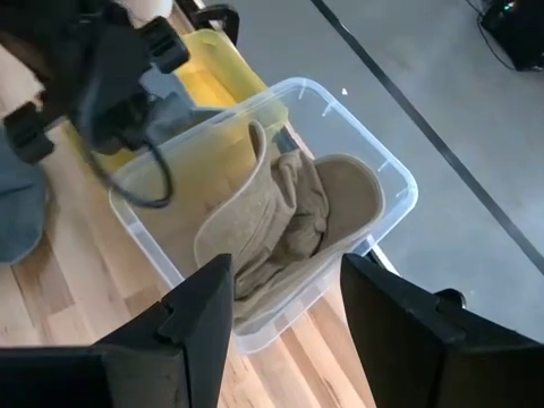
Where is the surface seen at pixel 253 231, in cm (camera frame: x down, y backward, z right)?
(2.7, -35.9, -1.9)

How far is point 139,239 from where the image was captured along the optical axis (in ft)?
0.929

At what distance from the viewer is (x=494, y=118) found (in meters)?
2.072

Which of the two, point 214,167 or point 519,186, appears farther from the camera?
point 519,186

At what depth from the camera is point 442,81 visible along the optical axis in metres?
2.115

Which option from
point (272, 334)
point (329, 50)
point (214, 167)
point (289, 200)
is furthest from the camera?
point (329, 50)

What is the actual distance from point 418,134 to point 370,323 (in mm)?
1954

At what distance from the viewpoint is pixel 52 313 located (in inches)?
14.72

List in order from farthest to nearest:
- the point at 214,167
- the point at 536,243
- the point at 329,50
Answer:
the point at 329,50 > the point at 536,243 > the point at 214,167

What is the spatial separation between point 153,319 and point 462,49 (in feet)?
8.959

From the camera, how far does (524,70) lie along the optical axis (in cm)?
234.5

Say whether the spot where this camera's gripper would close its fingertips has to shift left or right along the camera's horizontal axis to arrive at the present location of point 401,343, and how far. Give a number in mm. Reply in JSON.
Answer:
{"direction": "right", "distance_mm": 19}

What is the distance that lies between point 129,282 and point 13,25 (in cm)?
27.9

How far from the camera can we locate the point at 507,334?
6.4 cm

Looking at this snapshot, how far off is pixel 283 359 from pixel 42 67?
14.07 inches

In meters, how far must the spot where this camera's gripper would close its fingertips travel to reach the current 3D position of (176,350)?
0.059

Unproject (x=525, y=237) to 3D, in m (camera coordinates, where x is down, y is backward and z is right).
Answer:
(0.154, -1.721, 1.166)

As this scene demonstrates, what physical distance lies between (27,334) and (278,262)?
26.6cm

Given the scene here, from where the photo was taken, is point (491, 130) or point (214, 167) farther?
point (491, 130)

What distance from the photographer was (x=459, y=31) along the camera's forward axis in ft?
7.846

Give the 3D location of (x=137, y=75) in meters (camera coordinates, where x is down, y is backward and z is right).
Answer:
(-0.095, -0.267, -0.100)

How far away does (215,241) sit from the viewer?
0.330m

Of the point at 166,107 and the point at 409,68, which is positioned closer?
the point at 166,107

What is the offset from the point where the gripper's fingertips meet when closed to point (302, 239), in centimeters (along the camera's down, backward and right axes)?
(1.9, -28.2, 2.5)

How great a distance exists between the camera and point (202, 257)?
0.335 meters

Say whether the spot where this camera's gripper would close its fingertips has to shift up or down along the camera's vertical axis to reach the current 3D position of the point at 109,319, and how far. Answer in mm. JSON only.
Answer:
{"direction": "down", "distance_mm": 105}

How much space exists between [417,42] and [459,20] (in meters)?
0.481
